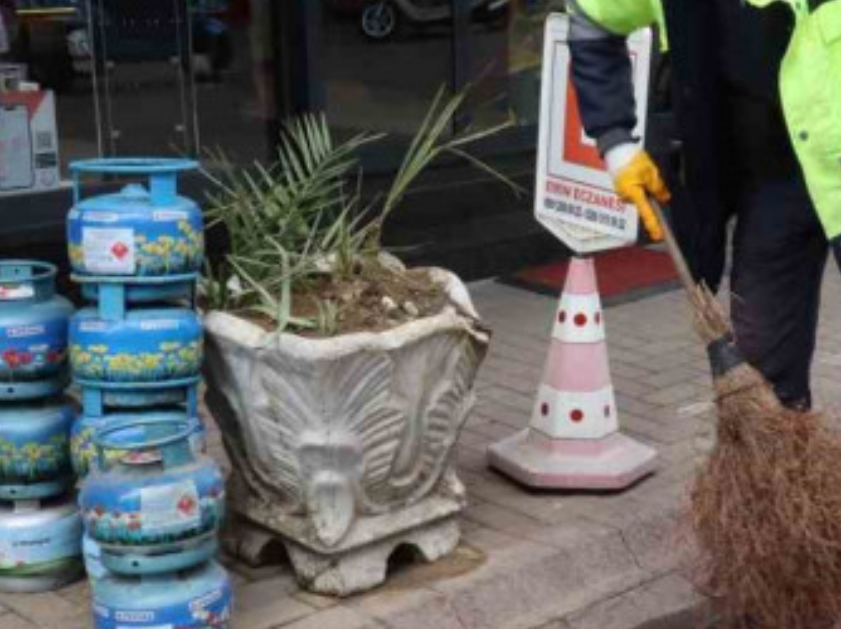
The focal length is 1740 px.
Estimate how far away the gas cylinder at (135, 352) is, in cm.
422.3
